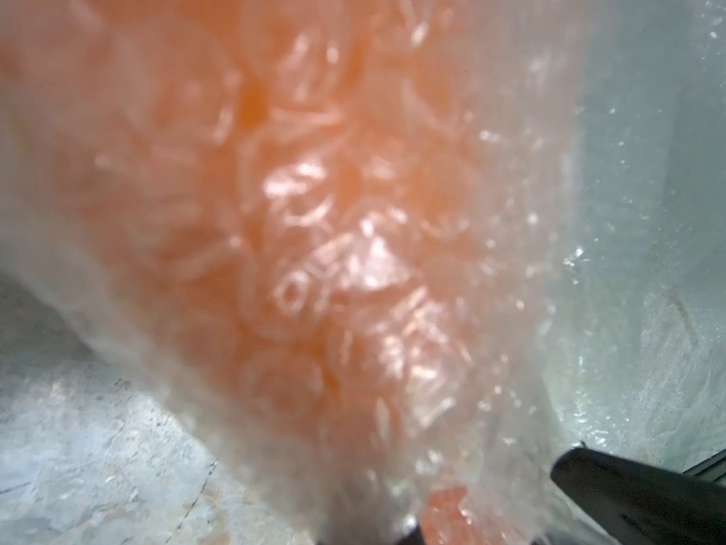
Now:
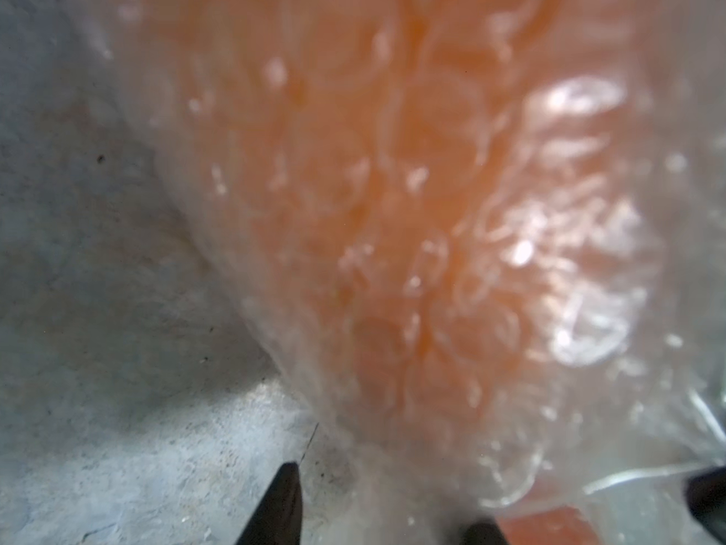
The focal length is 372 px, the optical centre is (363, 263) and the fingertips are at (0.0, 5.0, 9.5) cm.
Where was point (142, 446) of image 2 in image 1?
[65, 401]
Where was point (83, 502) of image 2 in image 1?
out of view
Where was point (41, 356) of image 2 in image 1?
out of view
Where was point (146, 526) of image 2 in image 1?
[66, 486]
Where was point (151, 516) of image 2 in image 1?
[72, 475]
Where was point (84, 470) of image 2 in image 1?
out of view
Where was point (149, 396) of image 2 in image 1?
[74, 349]
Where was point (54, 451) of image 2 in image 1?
out of view
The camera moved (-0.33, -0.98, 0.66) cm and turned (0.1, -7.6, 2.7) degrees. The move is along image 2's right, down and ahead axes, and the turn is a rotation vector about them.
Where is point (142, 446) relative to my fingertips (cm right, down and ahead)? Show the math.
Same point in image 1: (65, 401)
Lens distortion: small, but non-square pixels can throw off triangulation
Depth ≈ 10.9 cm
Right of the camera ≈ -6.5 cm
Down from the camera ≈ 5.0 cm
Offset = (right, down, depth) - fingertips = (-6.5, 5.0, 10.9) - (0.0, 5.0, 9.5) = (-6.5, 0.0, 1.4) cm
Between the fingers? no
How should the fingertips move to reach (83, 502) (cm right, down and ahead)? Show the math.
Same point in image 1: out of view, so can't triangulate
Depth ≈ 10.7 cm
Right of the camera ≈ -8.1 cm
Down from the camera ≈ 6.4 cm
Offset = (right, down, depth) - fingertips = (-8.1, 6.4, 10.7) - (0.0, 5.0, 9.5) = (-8.1, 1.4, 1.2) cm
Between the fingers? no
